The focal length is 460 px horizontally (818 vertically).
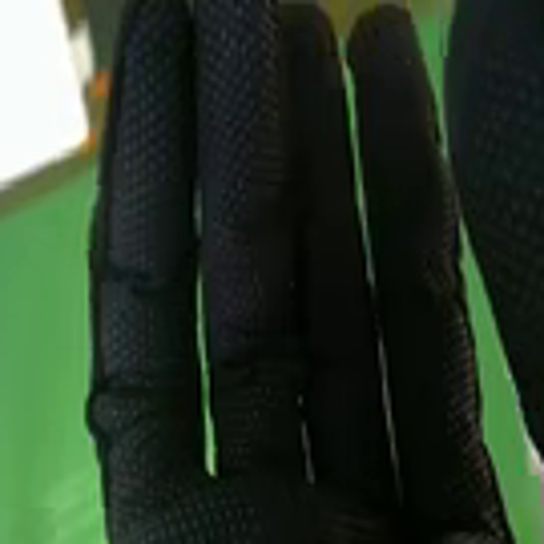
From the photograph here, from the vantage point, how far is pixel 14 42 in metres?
0.217

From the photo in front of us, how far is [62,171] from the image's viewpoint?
1.254ft

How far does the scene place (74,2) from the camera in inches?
8.47

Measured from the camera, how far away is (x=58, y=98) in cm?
28.0

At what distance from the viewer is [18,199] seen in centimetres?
38.4

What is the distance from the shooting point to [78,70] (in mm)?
264
